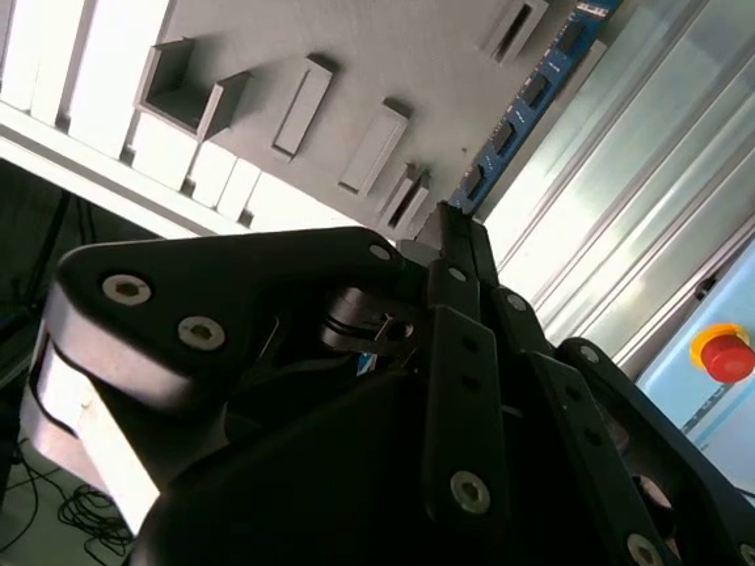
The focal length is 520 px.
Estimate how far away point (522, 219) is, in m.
0.328
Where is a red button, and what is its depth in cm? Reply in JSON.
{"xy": [729, 359], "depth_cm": 31.2}
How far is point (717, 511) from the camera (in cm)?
8.8
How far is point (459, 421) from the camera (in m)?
0.076
